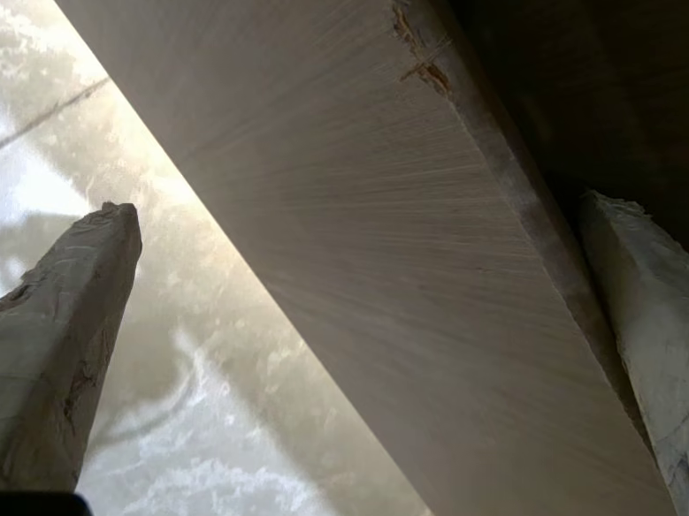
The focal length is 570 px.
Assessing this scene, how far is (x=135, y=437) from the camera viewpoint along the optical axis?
367 millimetres

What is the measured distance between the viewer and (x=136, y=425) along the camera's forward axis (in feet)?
1.199

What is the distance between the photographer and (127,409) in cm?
36.3

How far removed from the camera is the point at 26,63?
312mm

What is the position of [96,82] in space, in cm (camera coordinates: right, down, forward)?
(-14.4, -10.2, 32.3)

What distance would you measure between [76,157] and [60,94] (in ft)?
0.120

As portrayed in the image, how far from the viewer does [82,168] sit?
32.9 centimetres

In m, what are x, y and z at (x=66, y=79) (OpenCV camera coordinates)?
(-0.161, -0.103, 0.319)

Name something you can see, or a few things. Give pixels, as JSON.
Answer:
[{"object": "drawer", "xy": [310, 94]}]

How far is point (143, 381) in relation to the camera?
0.366 m

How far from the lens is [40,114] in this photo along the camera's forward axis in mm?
318

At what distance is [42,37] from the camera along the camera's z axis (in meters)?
0.312
